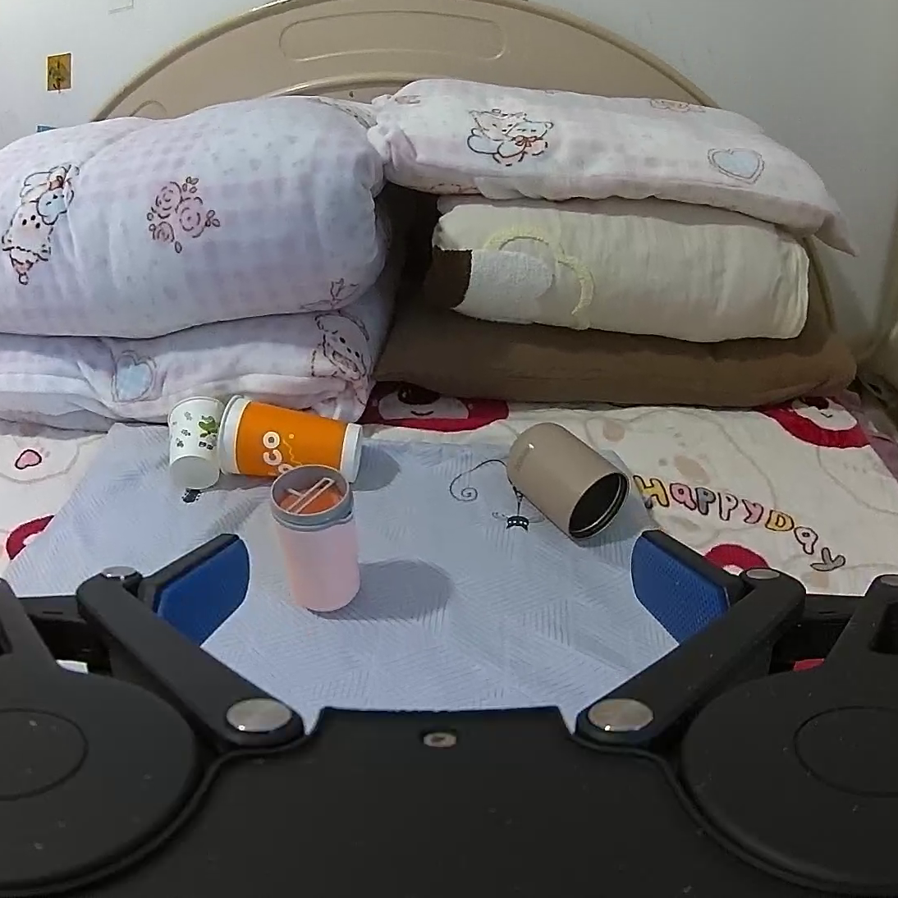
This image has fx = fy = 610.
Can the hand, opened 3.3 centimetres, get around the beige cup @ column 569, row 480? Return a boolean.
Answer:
false
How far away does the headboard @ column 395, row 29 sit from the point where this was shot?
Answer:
91.6 centimetres
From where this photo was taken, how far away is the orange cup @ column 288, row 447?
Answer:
57.9 centimetres
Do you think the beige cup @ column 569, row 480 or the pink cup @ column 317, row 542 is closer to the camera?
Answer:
the pink cup
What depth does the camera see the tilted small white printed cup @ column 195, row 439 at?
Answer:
58.6 centimetres
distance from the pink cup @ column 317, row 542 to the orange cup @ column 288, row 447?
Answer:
17.6 centimetres
